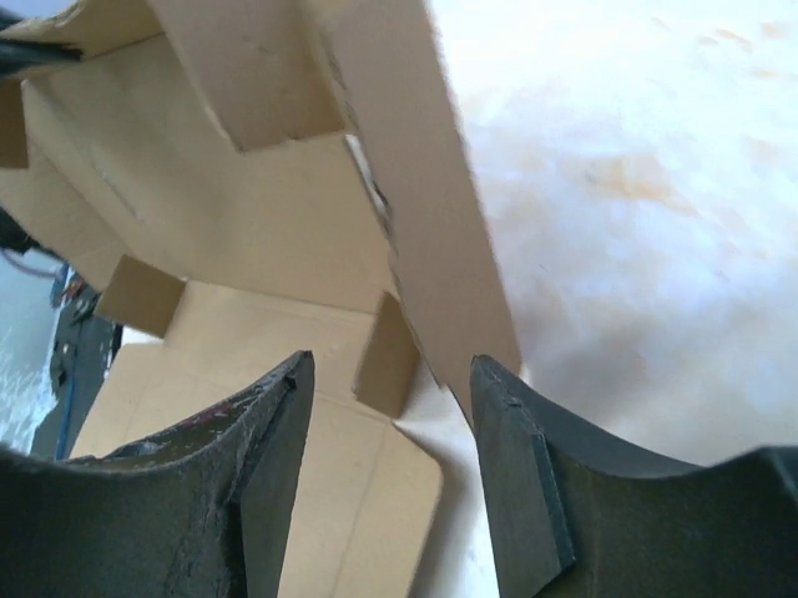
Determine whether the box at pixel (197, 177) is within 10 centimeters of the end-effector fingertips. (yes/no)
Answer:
No.
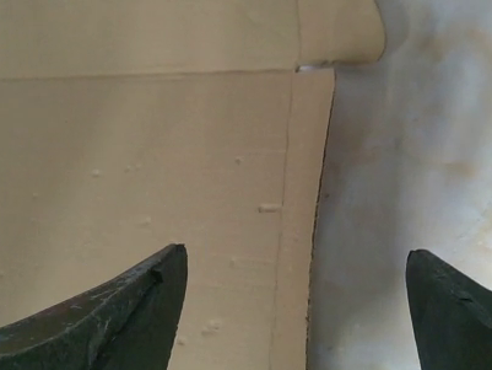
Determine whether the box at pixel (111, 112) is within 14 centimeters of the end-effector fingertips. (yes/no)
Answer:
No.
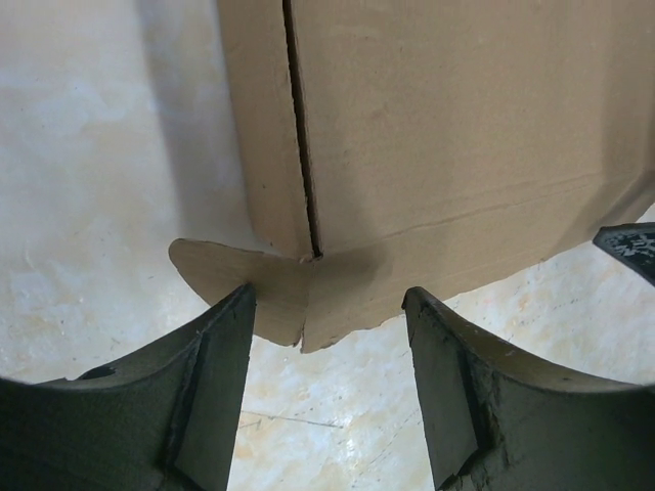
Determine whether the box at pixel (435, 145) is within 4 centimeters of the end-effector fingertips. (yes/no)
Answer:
No.
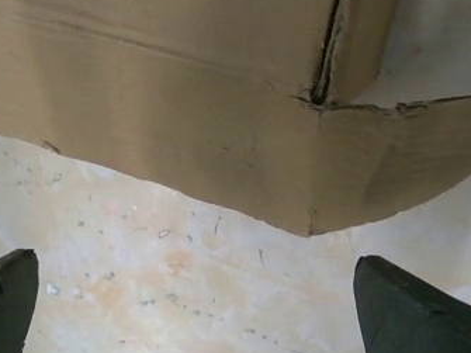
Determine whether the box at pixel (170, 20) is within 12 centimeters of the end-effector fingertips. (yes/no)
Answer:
Yes.
